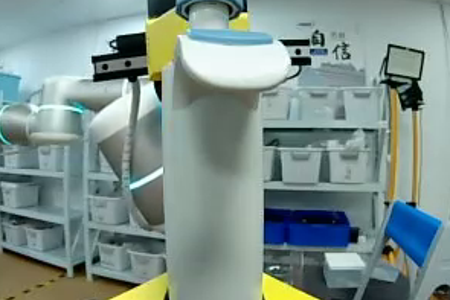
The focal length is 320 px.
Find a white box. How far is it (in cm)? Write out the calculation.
Location: (299, 162)
Edge pixels: (281, 165), (319, 165)
Span in the image = 319 - 281 = 38 px
Real span ≈ 25.1 cm
Distance = focal length × real span / span in the image = 320 × 25.1 / 38 = 211.4 cm
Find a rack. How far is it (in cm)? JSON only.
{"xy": [66, 200], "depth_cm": 258.6}
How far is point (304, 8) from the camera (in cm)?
262.8
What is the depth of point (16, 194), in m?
2.845
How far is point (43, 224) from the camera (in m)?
3.067
